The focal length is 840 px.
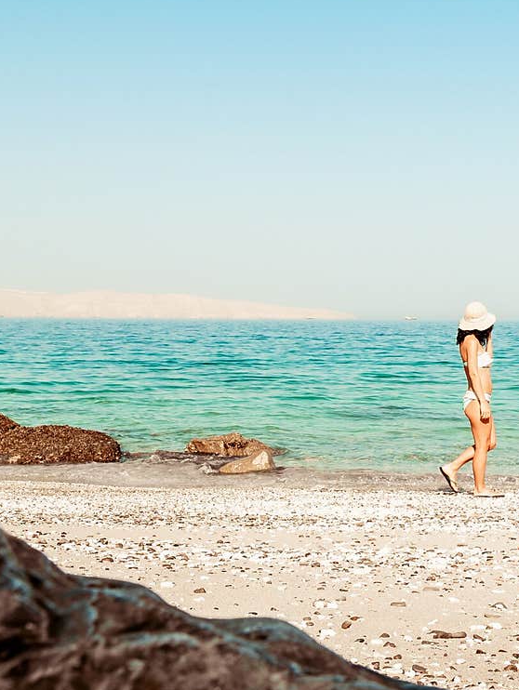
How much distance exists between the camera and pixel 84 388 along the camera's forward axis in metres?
30.8

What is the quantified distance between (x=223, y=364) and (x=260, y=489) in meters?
27.4

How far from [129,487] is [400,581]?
335 inches

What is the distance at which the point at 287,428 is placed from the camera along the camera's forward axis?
22.4 metres

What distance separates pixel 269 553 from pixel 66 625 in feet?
21.9

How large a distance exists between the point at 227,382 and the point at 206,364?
338 inches

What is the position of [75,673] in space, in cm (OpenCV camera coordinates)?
(-38, 68, 179)

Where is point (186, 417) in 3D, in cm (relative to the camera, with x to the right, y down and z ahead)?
(-206, 207, 2413)

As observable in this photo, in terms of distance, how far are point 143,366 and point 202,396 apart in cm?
1223

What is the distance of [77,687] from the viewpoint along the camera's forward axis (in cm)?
178

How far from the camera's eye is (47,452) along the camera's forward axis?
1780 cm

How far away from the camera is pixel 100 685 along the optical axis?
1.79 m

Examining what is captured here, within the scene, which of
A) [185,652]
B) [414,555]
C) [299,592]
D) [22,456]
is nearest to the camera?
[185,652]

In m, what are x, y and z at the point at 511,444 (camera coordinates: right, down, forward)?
(5.88, 2.32, 19.68)

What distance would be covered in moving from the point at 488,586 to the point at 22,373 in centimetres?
3165

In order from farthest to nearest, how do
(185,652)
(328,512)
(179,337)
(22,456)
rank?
1. (179,337)
2. (22,456)
3. (328,512)
4. (185,652)

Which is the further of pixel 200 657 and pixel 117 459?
pixel 117 459

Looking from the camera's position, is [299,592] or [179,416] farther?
[179,416]

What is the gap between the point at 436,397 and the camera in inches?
1093

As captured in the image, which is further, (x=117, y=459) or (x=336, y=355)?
(x=336, y=355)

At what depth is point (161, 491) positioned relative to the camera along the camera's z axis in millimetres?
14235

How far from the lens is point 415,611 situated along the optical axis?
21.4 feet

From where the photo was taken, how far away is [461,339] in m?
12.6
